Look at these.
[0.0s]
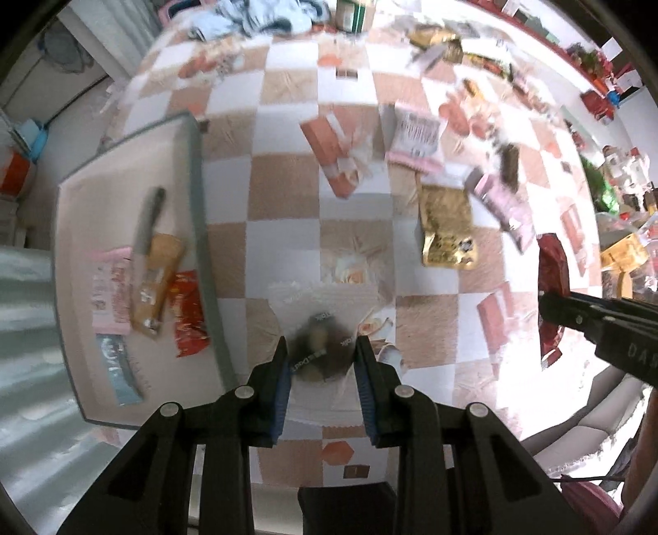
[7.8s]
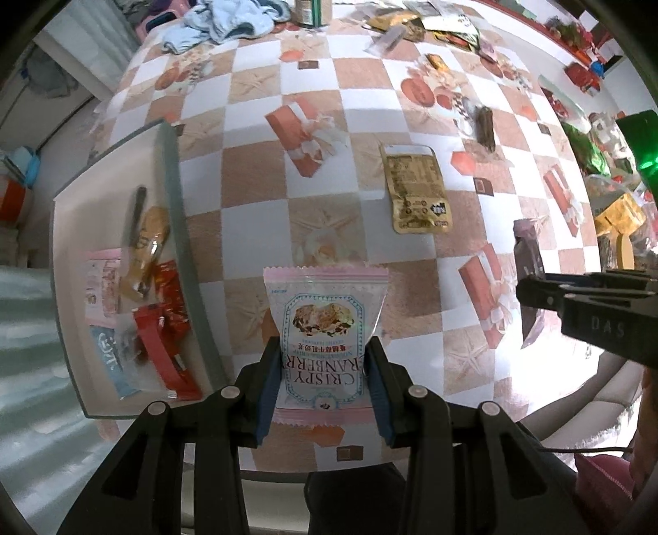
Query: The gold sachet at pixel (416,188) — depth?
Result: 8.4 inches
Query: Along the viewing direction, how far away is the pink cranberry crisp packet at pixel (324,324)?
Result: 4.4 inches
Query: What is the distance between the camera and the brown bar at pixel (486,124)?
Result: 8.3 inches
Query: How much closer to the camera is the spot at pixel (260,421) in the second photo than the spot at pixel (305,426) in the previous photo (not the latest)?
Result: 5.3 inches
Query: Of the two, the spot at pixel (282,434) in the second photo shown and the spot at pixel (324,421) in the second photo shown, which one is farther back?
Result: The spot at pixel (282,434) in the second photo shown
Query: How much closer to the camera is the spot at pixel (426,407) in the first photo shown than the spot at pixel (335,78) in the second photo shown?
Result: 6.2 inches
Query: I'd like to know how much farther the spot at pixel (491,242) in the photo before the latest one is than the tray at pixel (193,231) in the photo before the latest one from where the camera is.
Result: 1.5 inches
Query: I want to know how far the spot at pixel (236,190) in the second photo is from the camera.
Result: 8.5 inches
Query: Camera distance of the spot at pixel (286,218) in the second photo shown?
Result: 8.5 inches
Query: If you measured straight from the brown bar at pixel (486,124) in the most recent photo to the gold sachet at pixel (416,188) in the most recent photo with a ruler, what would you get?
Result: 5.6 inches
